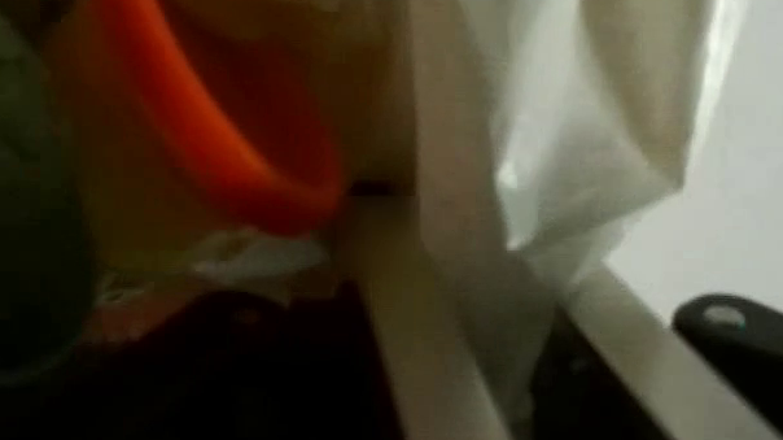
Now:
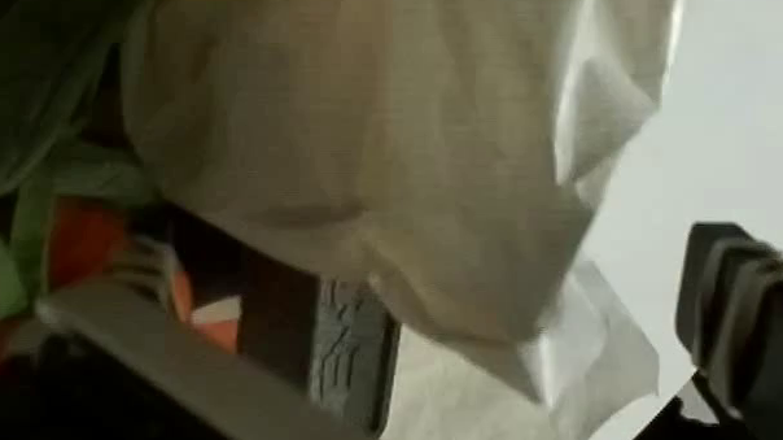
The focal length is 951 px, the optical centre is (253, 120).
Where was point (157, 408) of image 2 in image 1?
on the gripper
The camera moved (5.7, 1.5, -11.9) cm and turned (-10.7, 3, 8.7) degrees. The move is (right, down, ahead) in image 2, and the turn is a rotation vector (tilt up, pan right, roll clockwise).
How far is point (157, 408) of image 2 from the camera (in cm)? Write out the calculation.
Match in image 1: it moves with the camera, so can't triangulate
Depth ≈ 9.6 cm
